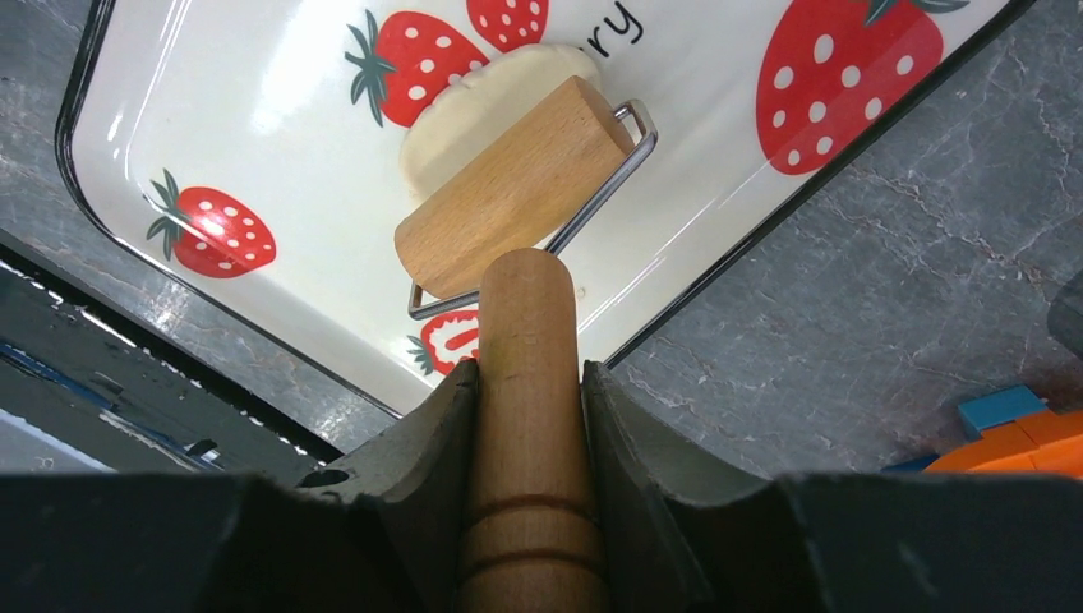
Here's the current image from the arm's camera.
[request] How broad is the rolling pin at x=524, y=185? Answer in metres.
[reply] Around 0.038 metres
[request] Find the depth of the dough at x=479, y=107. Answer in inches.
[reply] Around 8.9 inches
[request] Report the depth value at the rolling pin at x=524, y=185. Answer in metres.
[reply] Around 0.191 metres
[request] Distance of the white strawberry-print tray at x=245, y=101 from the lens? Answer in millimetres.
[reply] Around 241 millimetres
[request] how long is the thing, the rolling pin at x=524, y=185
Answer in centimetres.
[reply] Around 9.5 centimetres
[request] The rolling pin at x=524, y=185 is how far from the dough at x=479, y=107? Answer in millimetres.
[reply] Around 56 millimetres
